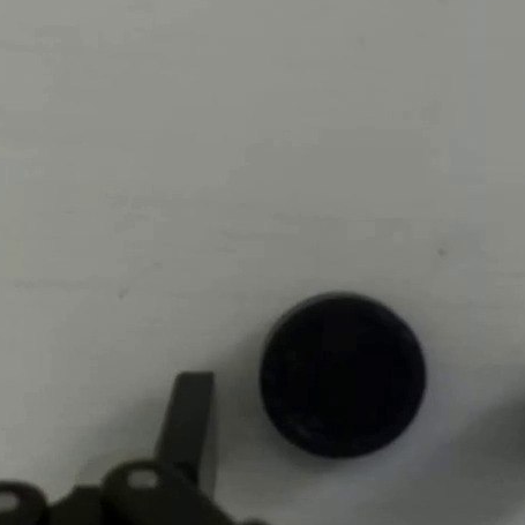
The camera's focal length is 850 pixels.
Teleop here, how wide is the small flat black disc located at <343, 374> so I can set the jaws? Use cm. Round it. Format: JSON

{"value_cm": 3}

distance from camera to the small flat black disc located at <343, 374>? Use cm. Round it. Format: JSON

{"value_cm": 16}

